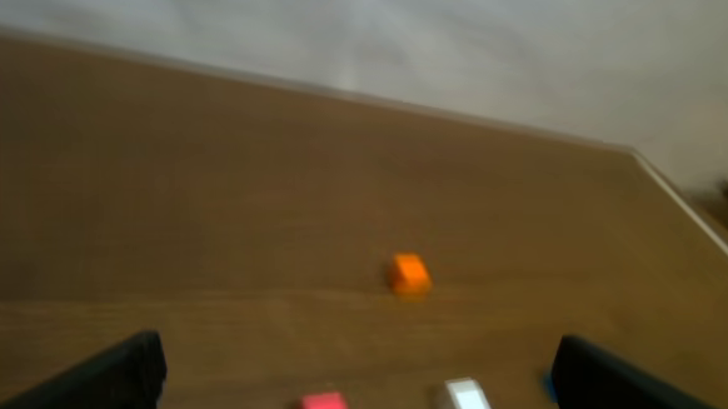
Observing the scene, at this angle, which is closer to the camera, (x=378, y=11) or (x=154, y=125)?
(x=154, y=125)

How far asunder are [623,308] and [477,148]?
1.055 ft

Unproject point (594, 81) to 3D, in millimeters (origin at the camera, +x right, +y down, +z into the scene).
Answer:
(459, -244, 815)

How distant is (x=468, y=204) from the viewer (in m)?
0.554

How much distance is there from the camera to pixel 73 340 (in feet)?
0.847

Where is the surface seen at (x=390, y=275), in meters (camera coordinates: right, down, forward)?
(0.026, 0.070, 0.397)

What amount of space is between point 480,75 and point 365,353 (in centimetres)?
57.0

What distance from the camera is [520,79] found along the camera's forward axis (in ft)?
2.487

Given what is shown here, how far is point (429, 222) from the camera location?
49.4 cm

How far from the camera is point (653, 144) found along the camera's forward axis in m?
1.019

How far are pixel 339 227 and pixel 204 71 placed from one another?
318 mm

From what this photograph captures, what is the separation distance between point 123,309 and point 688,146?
4.283 feet

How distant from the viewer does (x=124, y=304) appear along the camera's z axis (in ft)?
0.945

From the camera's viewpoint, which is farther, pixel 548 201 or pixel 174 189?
pixel 548 201

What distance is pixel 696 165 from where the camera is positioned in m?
1.143

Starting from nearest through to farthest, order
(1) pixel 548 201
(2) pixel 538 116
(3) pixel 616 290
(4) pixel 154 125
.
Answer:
(4) pixel 154 125, (3) pixel 616 290, (1) pixel 548 201, (2) pixel 538 116

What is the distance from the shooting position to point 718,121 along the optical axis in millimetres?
1031

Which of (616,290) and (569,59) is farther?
(569,59)

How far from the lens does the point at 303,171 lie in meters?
0.477

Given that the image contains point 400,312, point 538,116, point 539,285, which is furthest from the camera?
point 538,116

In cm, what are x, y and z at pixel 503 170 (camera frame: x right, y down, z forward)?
(22.7, -5.5, 66.7)

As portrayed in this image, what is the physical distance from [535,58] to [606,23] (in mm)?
129

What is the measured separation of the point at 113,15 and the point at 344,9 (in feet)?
0.991
